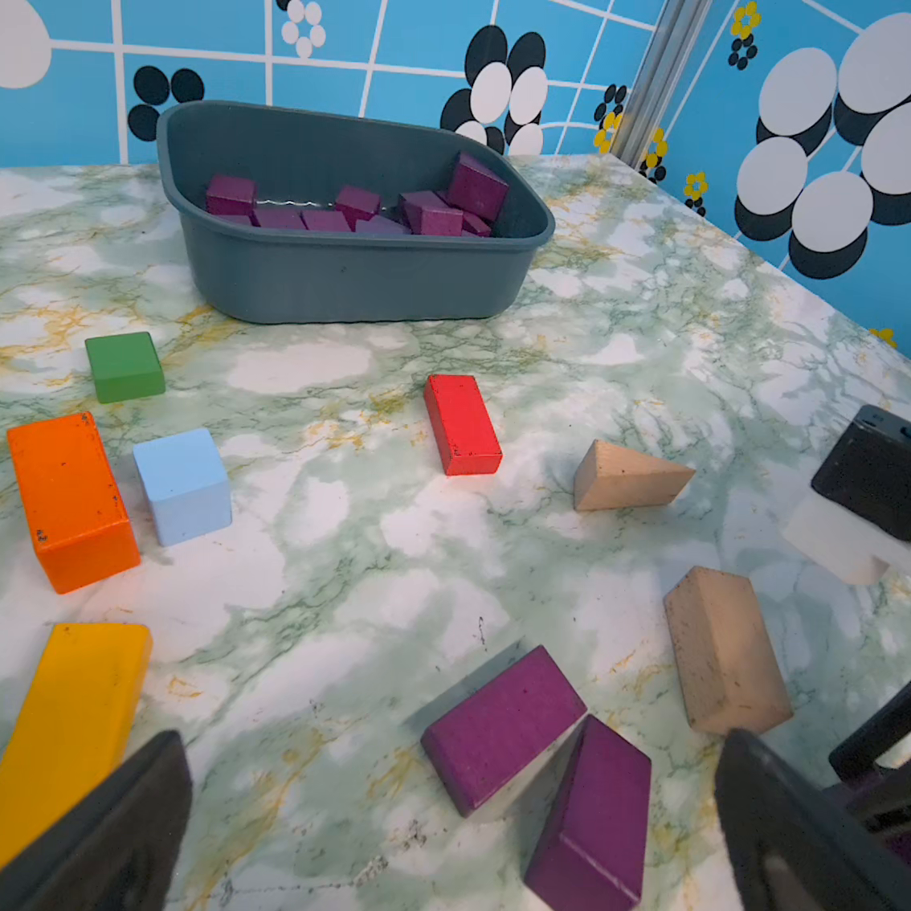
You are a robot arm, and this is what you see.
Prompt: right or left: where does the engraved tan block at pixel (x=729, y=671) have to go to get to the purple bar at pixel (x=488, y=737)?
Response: left

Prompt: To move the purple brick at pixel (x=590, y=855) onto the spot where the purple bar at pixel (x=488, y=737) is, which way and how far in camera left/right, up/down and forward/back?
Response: left: 30 millimeters; up: 23 millimeters; forward: 25 millimeters

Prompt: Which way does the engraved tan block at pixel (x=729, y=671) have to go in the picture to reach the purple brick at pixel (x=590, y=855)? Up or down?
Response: down

